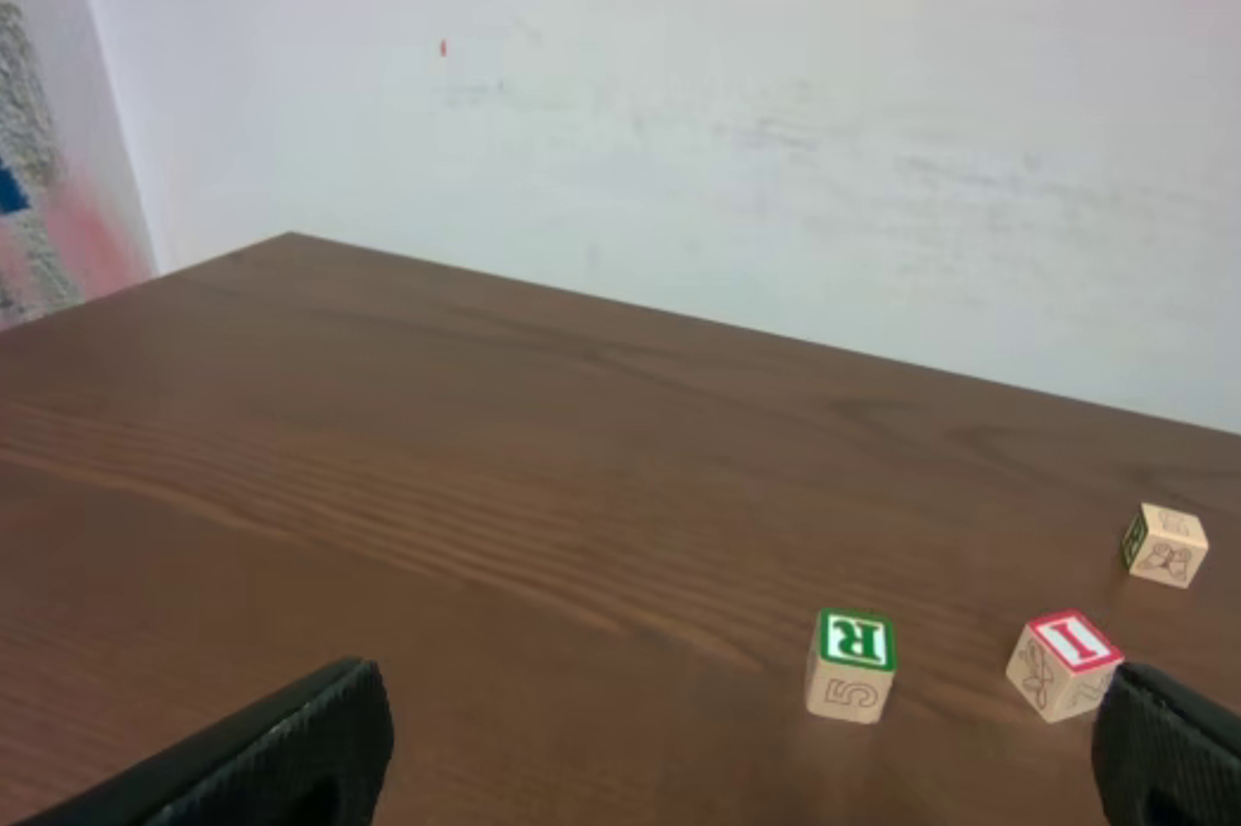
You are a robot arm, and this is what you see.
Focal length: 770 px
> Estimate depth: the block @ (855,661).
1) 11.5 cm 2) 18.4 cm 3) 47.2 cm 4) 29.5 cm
4
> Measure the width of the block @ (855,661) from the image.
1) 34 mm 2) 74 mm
1
